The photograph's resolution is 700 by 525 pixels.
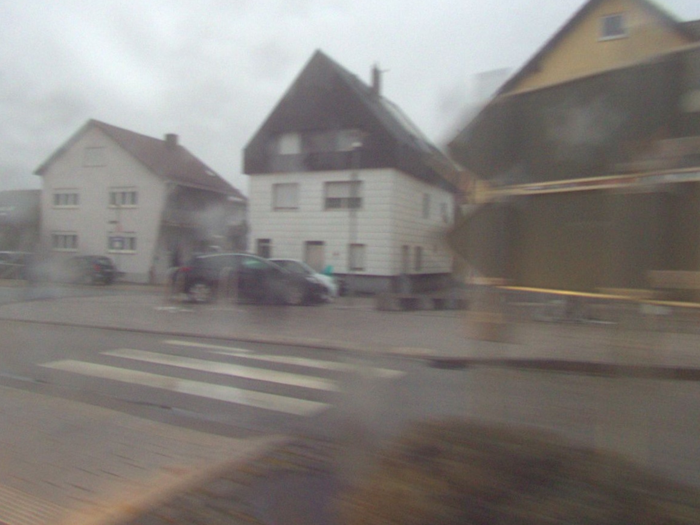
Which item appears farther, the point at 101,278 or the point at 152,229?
the point at 152,229

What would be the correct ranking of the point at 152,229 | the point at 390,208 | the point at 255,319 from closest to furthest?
the point at 255,319, the point at 390,208, the point at 152,229

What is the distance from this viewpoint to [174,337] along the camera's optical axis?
9.64m

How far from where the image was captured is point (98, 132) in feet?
120

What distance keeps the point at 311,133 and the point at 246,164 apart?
4.19 meters

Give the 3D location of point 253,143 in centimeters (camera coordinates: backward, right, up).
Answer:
(-3356, -546, 655)

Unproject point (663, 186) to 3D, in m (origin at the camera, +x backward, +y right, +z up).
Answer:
(-2.49, 1.17, 0.28)

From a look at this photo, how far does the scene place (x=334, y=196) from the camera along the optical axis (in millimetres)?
32098

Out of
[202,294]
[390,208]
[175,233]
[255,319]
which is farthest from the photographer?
[175,233]

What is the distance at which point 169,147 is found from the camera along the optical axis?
4268 cm

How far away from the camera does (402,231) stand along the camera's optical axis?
106ft

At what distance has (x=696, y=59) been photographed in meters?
2.40

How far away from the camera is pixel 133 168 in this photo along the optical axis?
1407 inches

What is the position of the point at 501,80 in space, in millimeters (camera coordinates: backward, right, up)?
(-3059, 724, 865)

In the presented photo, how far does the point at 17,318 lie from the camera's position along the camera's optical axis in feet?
37.6

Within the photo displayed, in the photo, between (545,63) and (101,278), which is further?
(101,278)

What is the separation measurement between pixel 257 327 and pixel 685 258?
919cm

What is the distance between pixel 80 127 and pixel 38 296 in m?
24.4

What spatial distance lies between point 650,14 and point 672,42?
131 millimetres

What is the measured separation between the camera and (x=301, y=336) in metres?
9.85

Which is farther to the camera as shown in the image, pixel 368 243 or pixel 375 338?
pixel 368 243

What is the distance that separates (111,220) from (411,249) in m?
18.6

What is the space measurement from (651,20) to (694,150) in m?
0.51
